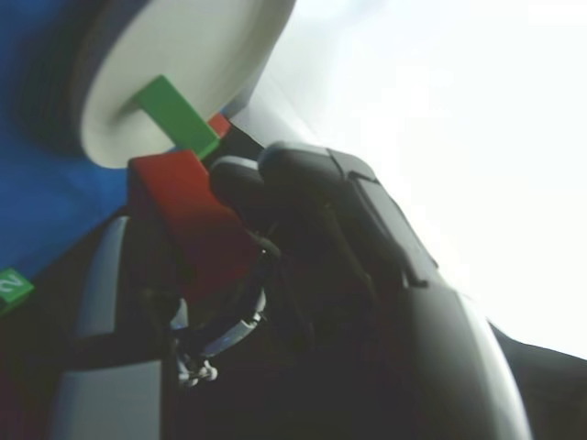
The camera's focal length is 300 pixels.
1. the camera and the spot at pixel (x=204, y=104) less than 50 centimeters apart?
yes
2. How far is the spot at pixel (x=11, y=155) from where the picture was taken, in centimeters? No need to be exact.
17 centimeters
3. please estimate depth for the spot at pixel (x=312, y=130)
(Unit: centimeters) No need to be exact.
50 centimeters
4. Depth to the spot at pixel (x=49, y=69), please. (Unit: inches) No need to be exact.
6 inches
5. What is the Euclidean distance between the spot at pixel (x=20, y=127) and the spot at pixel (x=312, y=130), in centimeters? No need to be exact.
39 centimeters
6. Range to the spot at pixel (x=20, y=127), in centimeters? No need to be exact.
16 centimeters
